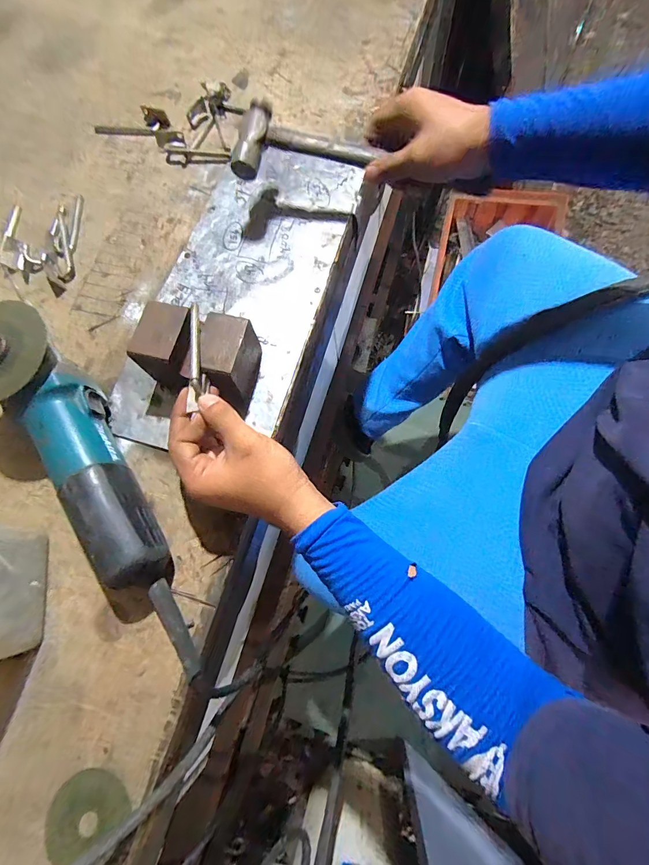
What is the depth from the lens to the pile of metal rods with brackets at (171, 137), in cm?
52.5
